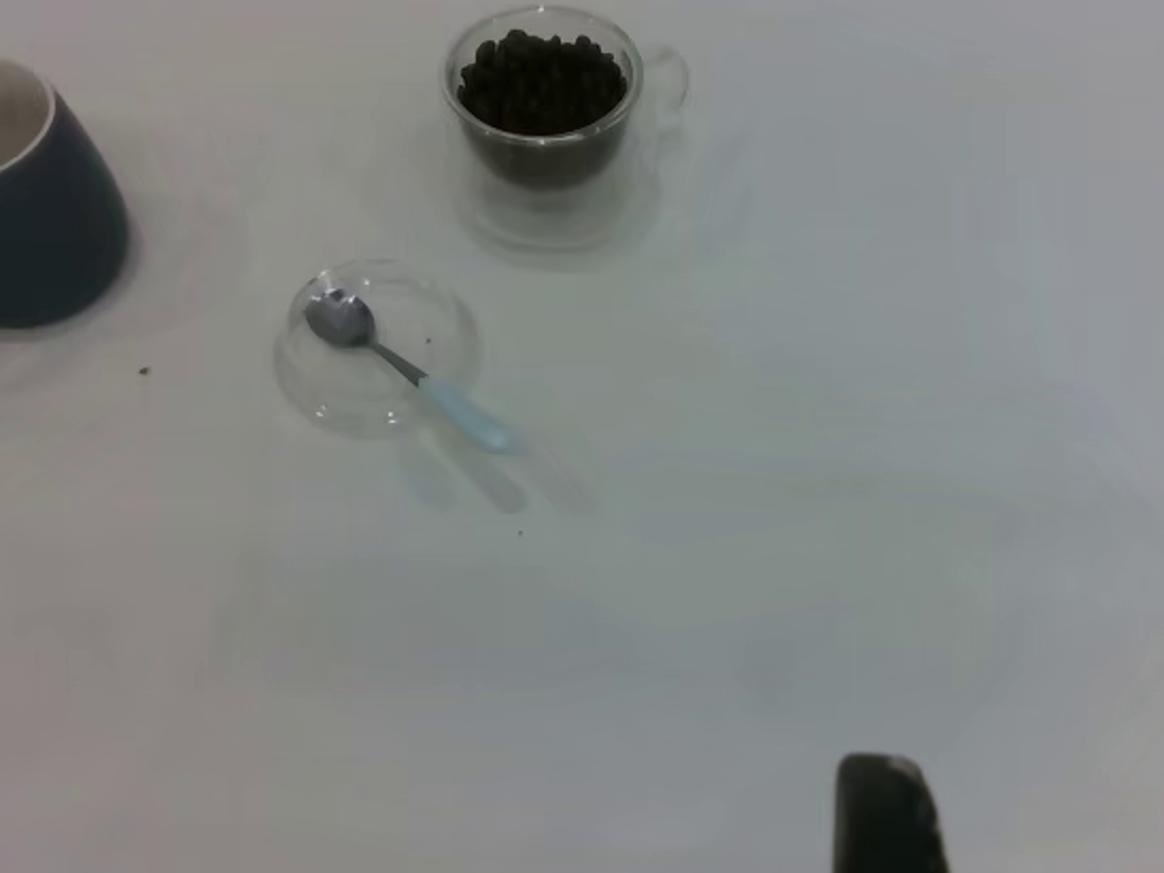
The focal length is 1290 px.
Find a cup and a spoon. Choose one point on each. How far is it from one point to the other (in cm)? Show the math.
Cup: at (64, 215), depth ~ 53.7 cm
Spoon: at (336, 315), depth ~ 57.8 cm
Difference across the image ~ 10.7 cm
Depth difference = 57.8 - 53.7 = 4.1 cm
Distance = sqrt(difference across the image**2 + depth difference**2) = sqrt(10.7**2 + 4.1**2) = 11.5 cm
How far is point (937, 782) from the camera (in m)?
0.479
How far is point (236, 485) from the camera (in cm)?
53.6
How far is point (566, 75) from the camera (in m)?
0.579
